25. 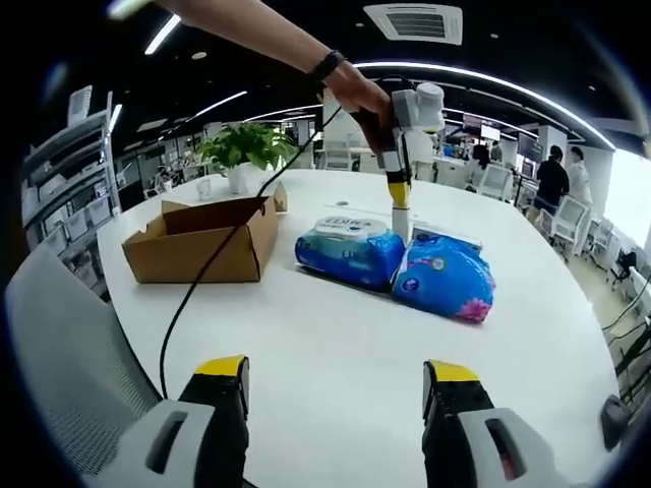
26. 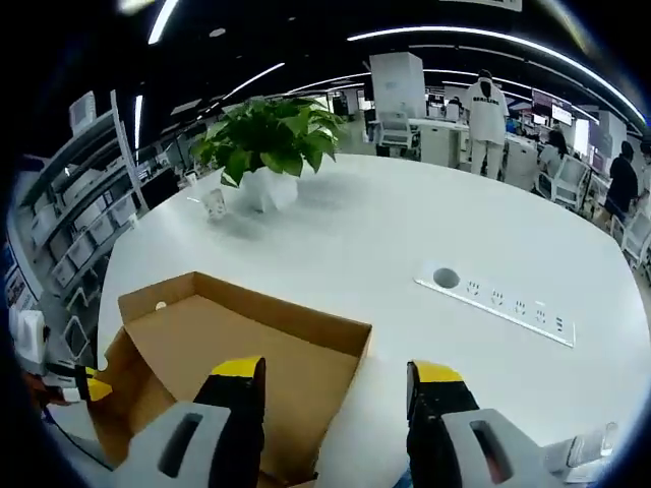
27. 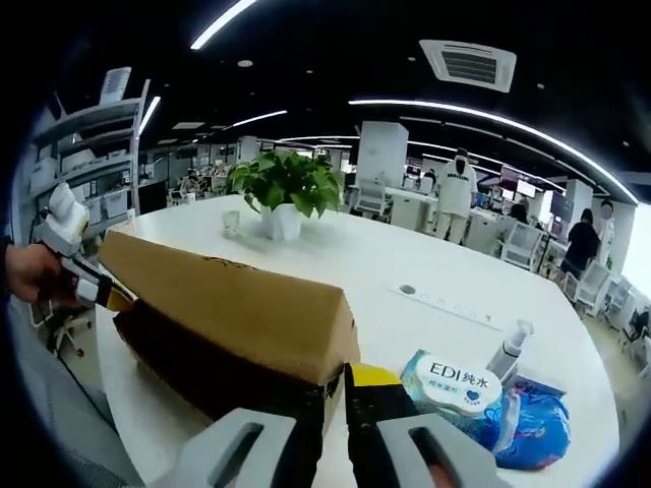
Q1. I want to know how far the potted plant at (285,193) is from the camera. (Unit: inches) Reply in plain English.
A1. The distance between the lens and the potted plant at (285,193) is 24.0in.

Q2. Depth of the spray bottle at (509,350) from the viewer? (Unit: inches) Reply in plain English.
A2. The scene depth at the spray bottle at (509,350) is 7.6in.

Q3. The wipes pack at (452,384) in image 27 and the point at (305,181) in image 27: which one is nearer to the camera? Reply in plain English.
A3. Comparing the wipes pack at (452,384) in image 27 and the point at (305,181) in image 27, the smaller distance from the camera belongs to the wipes pack at (452,384) in image 27.

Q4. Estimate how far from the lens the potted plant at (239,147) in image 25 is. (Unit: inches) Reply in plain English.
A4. The scene depth at the potted plant at (239,147) in image 25 is 25.7in.

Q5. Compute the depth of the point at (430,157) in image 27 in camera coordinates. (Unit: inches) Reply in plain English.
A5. The distance from the camera to the point at (430,157) in image 27 is 218.6in.

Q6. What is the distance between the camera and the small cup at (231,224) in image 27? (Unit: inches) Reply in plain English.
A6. In camera coordinates, the small cup at (231,224) in image 27 has a depth of 27.2in.

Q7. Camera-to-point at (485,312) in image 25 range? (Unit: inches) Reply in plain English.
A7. The distance between the camera and the point at (485,312) in image 25 comes out to 8.4in.

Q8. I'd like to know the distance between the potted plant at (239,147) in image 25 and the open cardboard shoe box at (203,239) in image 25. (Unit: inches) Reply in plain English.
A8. The direct distance between the potted plant at (239,147) in image 25 and the open cardboard shoe box at (203,239) in image 25 works out to 22.9in.

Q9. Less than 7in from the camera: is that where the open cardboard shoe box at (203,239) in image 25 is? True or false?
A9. false

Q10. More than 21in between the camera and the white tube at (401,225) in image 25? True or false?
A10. false

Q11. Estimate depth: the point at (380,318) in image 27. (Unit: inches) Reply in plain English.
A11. The photo places the point at (380,318) in image 27 at a depth of 15.2in.

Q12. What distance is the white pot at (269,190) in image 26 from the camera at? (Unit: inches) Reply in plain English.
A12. The white pot at (269,190) in image 26 has a depth from the camera of 19.4in.

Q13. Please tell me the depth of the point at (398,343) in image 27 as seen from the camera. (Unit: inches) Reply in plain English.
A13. The depth of the point at (398,343) in image 27 is 12.8in.

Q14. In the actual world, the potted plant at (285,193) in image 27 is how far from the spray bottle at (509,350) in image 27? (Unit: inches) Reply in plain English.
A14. The potted plant at (285,193) in image 27 and the spray bottle at (509,350) in image 27 are 25.5in apart.

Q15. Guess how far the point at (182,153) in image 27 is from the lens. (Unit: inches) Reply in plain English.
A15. The scene depth at the point at (182,153) in image 27 is 181.9in.

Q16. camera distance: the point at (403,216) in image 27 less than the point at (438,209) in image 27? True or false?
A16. false

